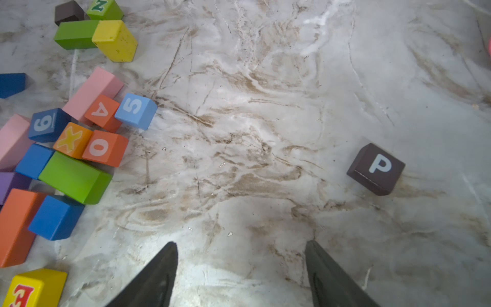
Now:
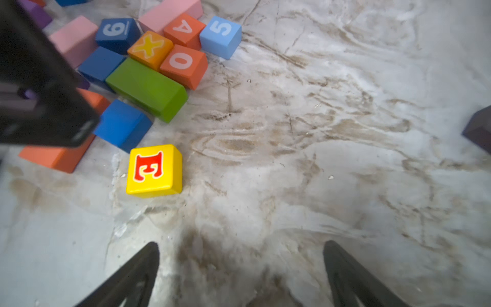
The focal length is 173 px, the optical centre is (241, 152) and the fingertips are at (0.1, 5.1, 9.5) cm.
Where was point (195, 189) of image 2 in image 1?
[120, 262]
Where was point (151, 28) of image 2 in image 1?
[73, 117]
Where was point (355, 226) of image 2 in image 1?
[247, 277]
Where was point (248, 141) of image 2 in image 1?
[162, 210]
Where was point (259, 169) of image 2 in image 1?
[171, 235]
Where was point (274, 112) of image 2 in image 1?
[185, 177]
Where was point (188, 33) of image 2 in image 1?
[104, 117]
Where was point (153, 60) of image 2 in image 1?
[74, 152]
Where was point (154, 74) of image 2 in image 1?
[77, 165]
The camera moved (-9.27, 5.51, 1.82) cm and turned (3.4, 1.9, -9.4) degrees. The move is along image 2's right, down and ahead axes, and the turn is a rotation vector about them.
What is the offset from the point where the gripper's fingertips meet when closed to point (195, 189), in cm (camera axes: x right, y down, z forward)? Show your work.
Same point in image 1: (120, 262)
Lens distortion: small
Corrected for the turn = (120, 262) rotated by (-3.4, -1.9, 9.4) degrees = (88, 257)
Shift in x = 88 − 195 = -107 px
Pixels from centre = 88 − 241 = -153 px
Depth = (focal length × move right − pixels from centre × move ahead) / shift = (173 × (-9.27) − (-153) × 1.82) / (-107) = (-1603.71 − (-278.46)) / (-107) = -1325.25 / (-107) = 12.4 cm
Right of the camera = (x − centre x) × depth / focal length = (195 − 241) × 12.4 / 173 = -3.3 cm
Down from the camera = (y − centre y) × depth / focal length = (189 − 152) × 12.4 / 173 = 2.7 cm
Offset = (right, down, depth) − fingertips = (-3.3, 2.7, 12.4) − (0.1, 5.1, 9.5) = (-3.4, -2.4, 2.9) cm
Is that point where the fingertips would close? no
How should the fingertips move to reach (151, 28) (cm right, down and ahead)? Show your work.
Same point in image 1: (73, 117)
Lens distortion: small
Corrected for the turn = (73, 117) rotated by (-3.4, -1.9, 9.4) degrees = (72, 99)
Shift in x = 72 − 151 = -79 px
Pixels from centre = 72 − 241 = -169 px
Depth = (focal length × move right − pixels from centre × move ahead) / shift = (173 × (-9.27) − (-169) × 1.82) / (-79) = (-1603.71 − (-307.58)) / (-79) = -1296.13 / (-79) = 16.4 cm
Right of the camera ≈ -8.7 cm
Down from the camera ≈ -11.0 cm
Offset = (right, down, depth) − fingertips = (-8.7, -11.0, 16.4) − (0.1, 5.1, 9.5) = (-8.8, -16.1, 6.9) cm
Is that point where the fingertips would close? no
